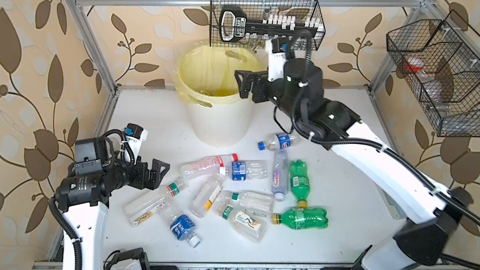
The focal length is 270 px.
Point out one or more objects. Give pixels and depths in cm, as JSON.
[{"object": "clear bottle green neck band", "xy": [258, 205], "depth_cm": 87.7}, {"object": "red cap item in basket", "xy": [415, 64], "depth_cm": 81.7}]
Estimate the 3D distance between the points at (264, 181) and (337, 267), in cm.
31.5
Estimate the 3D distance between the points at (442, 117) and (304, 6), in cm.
53.0
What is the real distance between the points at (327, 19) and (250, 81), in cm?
57.0
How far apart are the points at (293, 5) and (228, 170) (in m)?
0.600
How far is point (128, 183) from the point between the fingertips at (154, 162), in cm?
12.0
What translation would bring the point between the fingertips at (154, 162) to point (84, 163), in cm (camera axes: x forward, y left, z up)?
-20.2, 8.5, 3.3
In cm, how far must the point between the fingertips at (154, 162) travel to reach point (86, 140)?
22.9
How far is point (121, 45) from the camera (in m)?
1.096
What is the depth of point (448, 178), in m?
0.845
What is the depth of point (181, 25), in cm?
102.5
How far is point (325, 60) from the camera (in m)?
1.130
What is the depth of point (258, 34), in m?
0.866
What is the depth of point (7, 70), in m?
0.686
